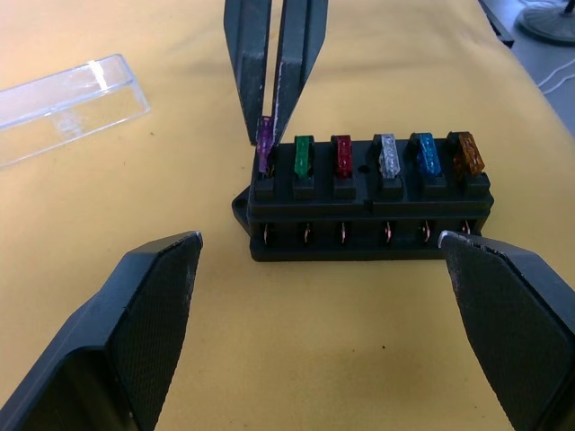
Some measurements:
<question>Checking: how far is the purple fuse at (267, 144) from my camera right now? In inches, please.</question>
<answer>5 in</answer>
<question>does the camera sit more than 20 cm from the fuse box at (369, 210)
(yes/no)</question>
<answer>no</answer>
